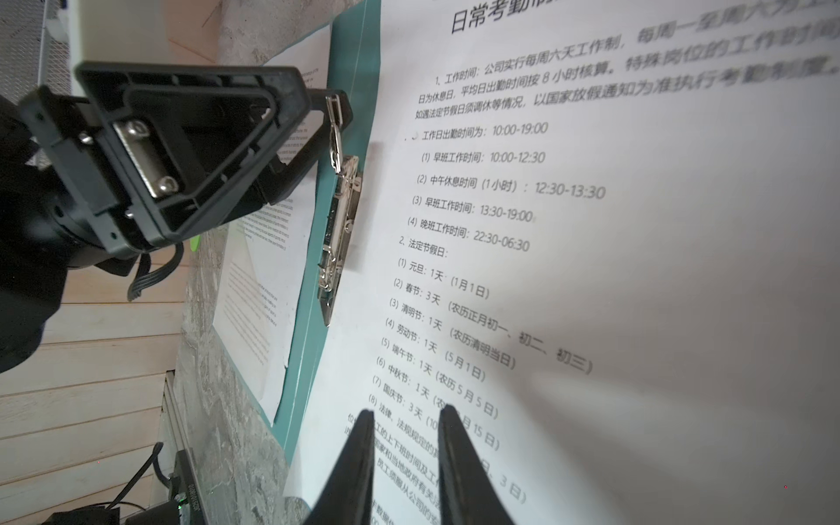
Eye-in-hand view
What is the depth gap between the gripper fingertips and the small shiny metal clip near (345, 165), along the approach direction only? Something like 11.5 centimetres.
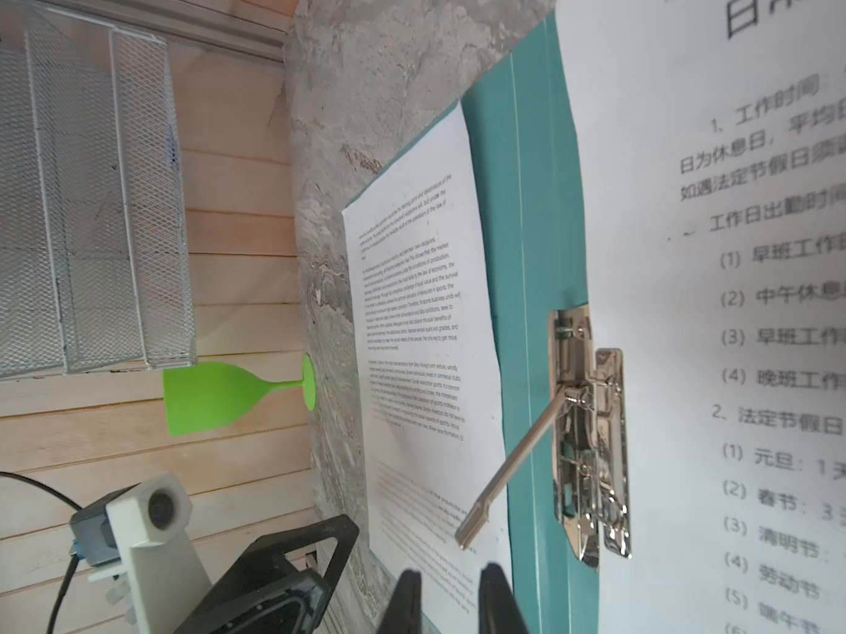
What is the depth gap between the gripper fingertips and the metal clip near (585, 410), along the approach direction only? Something like 6.7 centimetres.
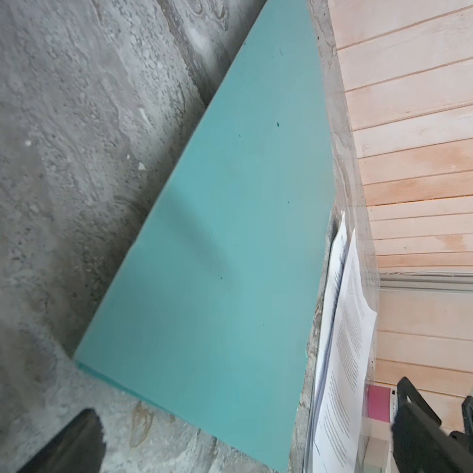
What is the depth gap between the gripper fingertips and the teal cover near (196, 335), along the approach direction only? Something like 5.7 centimetres.
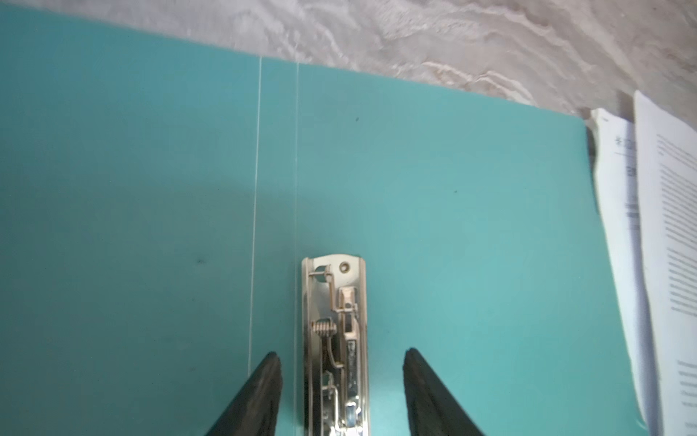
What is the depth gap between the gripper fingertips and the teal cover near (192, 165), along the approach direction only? Something like 5.8 centimetres.
